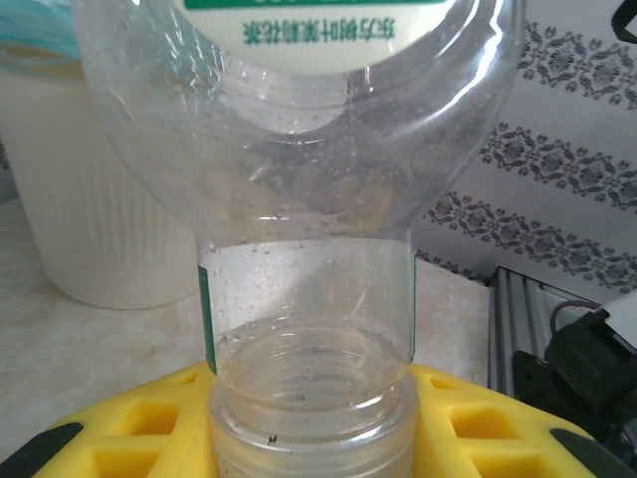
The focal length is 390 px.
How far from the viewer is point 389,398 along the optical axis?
0.241ft

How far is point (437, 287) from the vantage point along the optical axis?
2.031 ft

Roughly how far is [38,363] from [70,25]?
0.307 meters

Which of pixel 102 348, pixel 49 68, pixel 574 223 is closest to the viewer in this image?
pixel 49 68

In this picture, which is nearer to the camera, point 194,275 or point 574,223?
point 194,275

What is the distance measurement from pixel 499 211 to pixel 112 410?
69.6 cm

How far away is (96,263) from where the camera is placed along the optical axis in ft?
1.331

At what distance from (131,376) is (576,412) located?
1.468ft

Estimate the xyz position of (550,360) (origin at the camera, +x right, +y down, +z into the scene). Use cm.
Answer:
(24.5, 12.2, 39.8)

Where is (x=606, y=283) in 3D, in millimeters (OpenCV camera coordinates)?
(495, 69, 651)

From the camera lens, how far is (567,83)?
0.545 m

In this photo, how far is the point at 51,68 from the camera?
0.277 meters

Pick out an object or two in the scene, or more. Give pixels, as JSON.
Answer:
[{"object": "clear bottle", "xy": [299, 199]}]

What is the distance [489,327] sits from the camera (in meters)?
0.569

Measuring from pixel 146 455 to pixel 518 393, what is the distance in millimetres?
512

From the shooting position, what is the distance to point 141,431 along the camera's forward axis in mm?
65

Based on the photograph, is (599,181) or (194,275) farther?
(599,181)

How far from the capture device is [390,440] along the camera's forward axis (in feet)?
0.215
